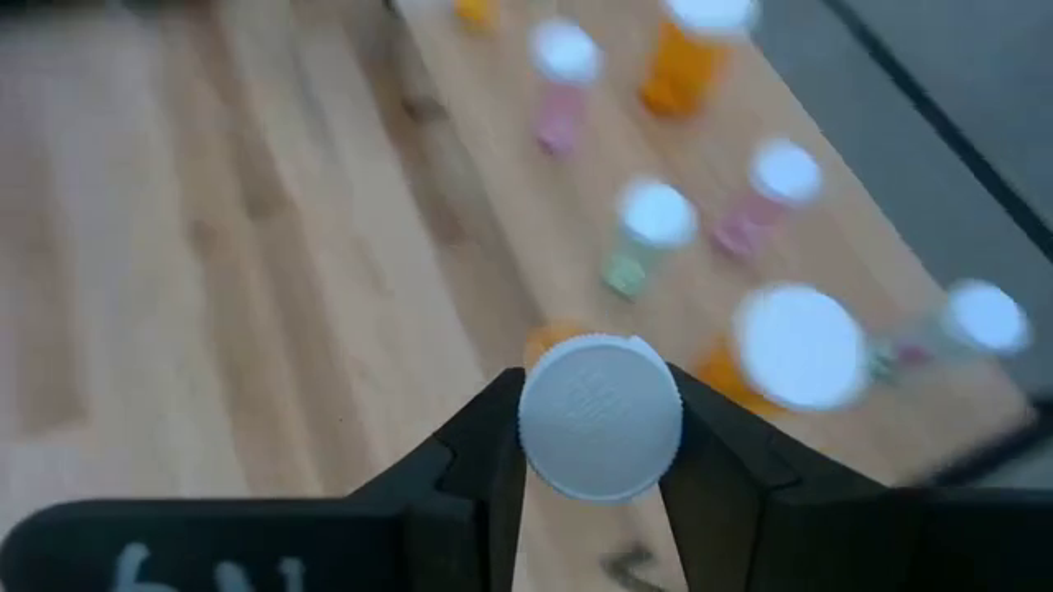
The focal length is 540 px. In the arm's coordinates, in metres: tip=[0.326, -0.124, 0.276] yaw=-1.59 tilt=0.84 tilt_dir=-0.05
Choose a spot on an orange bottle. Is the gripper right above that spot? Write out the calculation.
Orange bottle: at (599, 416)
Where the gripper would land: (583, 389)
Offset right in the picture ≈ 0.000 m
Offset up in the picture ≈ -0.012 m
Picture right, in the arm's axes = (cos(yaw), sin(yaw)) = (cos(-1.59), sin(-1.59)) = (-0.019, -1.000)
Picture up, in the arm's axes = (-sin(yaw), cos(yaw)) = (1.000, -0.019)
Move = offset right · picture right + offset up · picture up = 0.000 · (-0.019, -1.000) + (-0.012) · (1.000, -0.019) = (-0.012, 0.000) m
Goal = tip + move = (0.326, -0.124) + (-0.012, 0.000) = (0.314, -0.124) m
Distance to move = √((-0.012)² + 0.000²) = 0.012 m
Lined up (within 0.02 m)? 0.012 < 0.02, so yes
